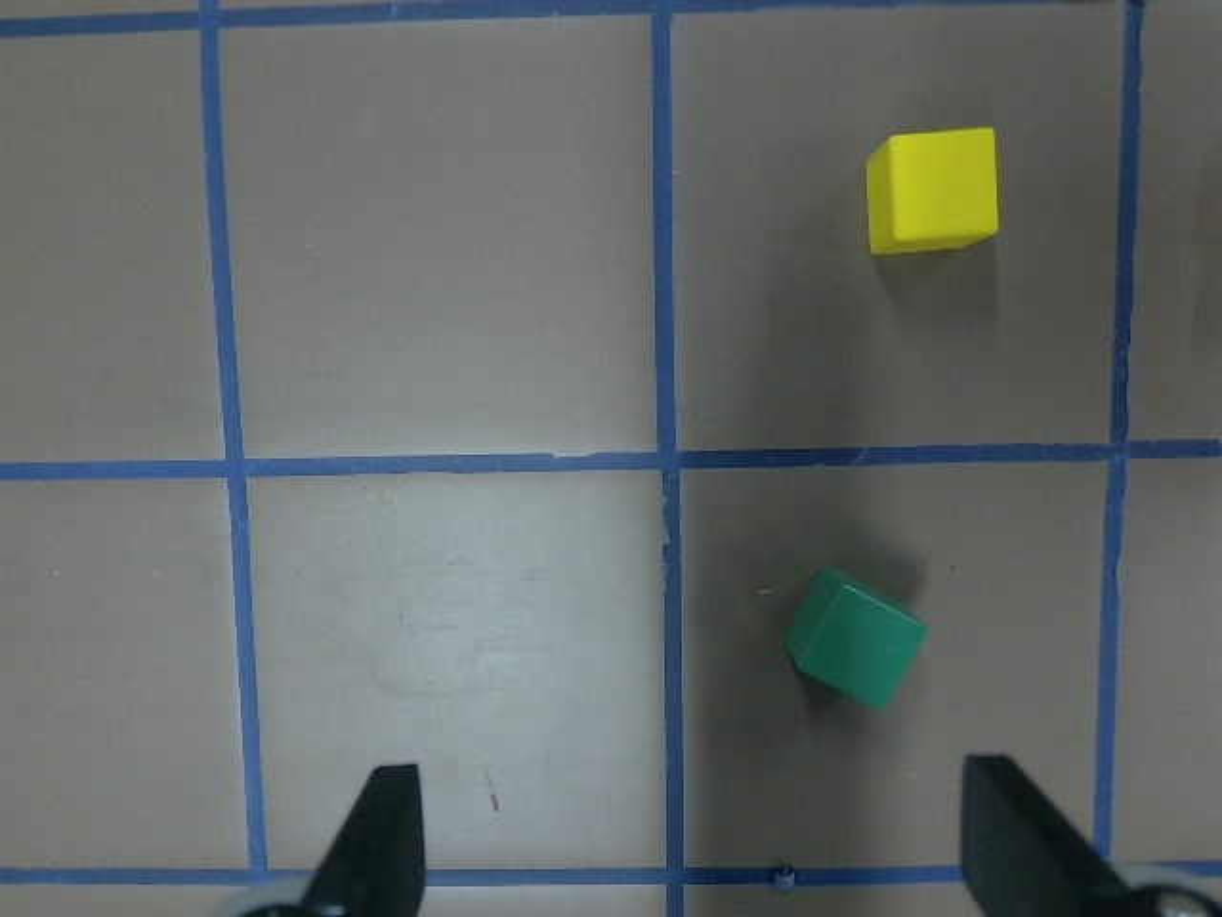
Does hugging the right side of the frame give more or less clearance from the green block seen at (x=850, y=639) than hugging the left side? Answer in JSON.
Answer: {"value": "less"}
For someone being photographed and looking back at this camera, is the yellow block seen at (x=930, y=182) on their left or right? Answer in JSON.
Answer: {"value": "left"}
If rows were numbered upward starting from the bottom edge, which of the green block seen at (x=850, y=639) or the yellow block seen at (x=930, y=182) would be in a lower-numbered row? Answer in JSON.
Answer: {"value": "the green block"}
